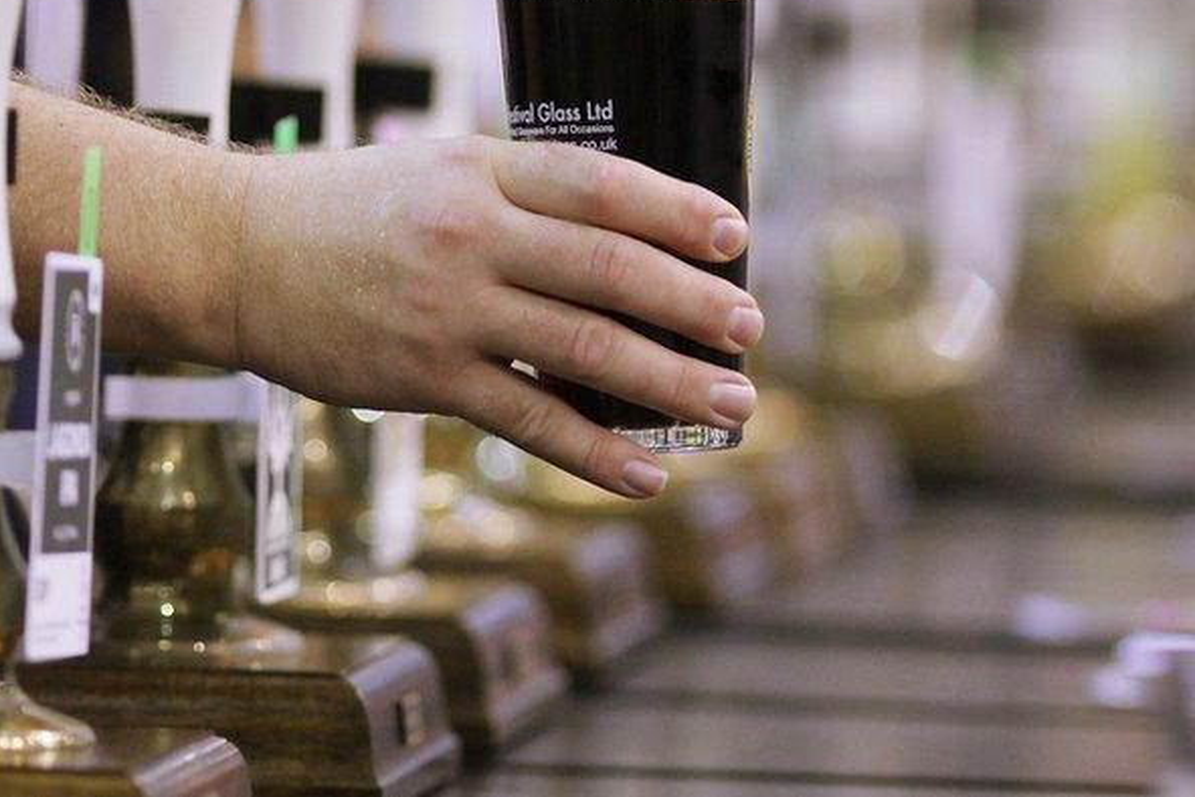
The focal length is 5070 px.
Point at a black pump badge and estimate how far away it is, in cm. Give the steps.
Pixel: (65, 460)
Edges: (57, 658), (73, 257)
Size in pixels = sqrt((73 - 57)^2 + (658 - 257)^2) = 401 px
Actual size: about 13.1 cm
Distance from the camera = focal length * actual size / size in pixels = 5070 * 13.1 / 401 = 165.6 cm
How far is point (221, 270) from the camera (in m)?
1.728
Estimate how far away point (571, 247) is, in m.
1.643
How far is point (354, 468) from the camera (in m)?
2.109
